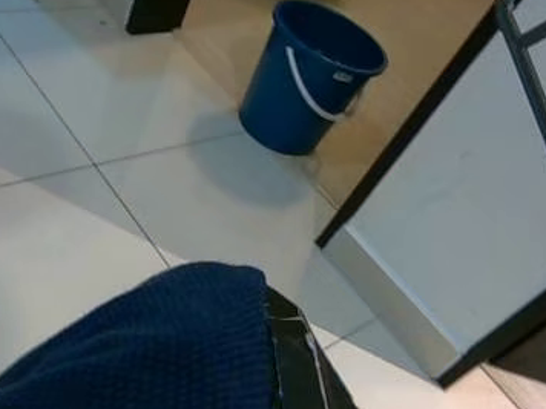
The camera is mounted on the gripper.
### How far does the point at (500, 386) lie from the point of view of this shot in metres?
1.33

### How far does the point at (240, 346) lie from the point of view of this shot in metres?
0.08

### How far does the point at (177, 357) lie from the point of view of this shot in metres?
0.07

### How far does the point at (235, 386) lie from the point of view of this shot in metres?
0.07

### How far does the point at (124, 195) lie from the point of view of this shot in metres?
1.27

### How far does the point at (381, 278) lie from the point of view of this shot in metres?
1.32

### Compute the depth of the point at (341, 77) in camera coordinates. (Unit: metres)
1.41

